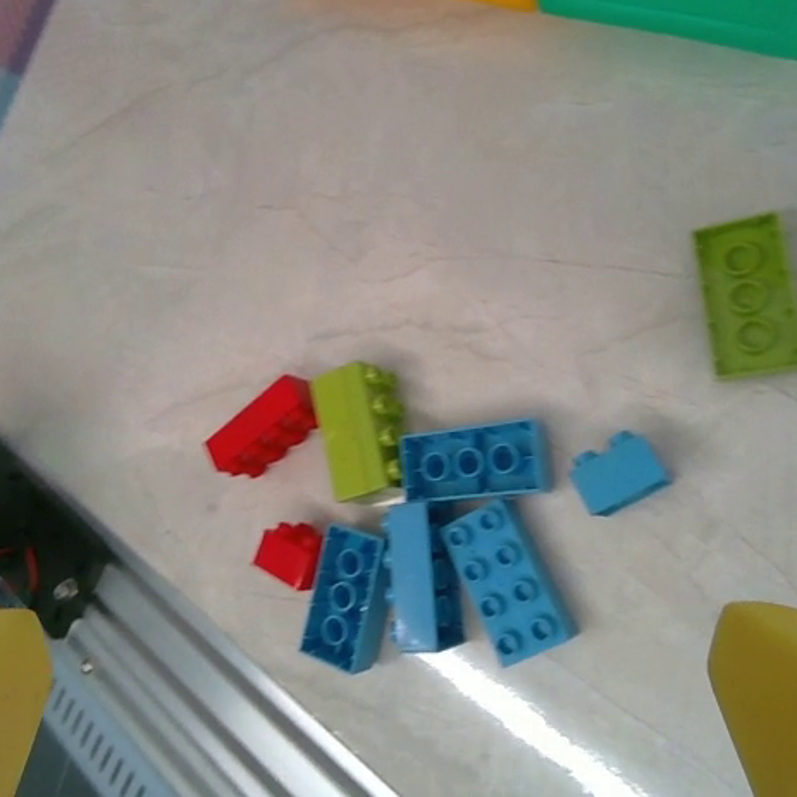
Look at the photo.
Numbering them 1 and 2 from the right in this photo, which gets number 1, the lime green brick near (360, 410) or the light blue lego near (611, 479)? Format: JSON -> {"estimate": "the light blue lego"}
From one position equally far from both, which of the light blue lego near (611, 479) or the lime green brick near (360, 410) would only fit entirely in the frame at a wider zoom? Format: JSON -> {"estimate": "the lime green brick"}
Suppose a toss meant for the blue brick near (494, 555) hit the lime green brick near (360, 410) instead. Did it go wide to the left or right of the target, as seen by the camera? Format: JSON -> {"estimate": "left"}
Which of the light blue lego near (611, 479) or the lime green brick near (360, 410) would leave less free room in a box after being packed? Format: JSON -> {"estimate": "the lime green brick"}
Looking at this photo's reflection in a mirror, which side of the picture is the light blue lego near (611, 479) on, left or right? Format: JSON -> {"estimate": "left"}
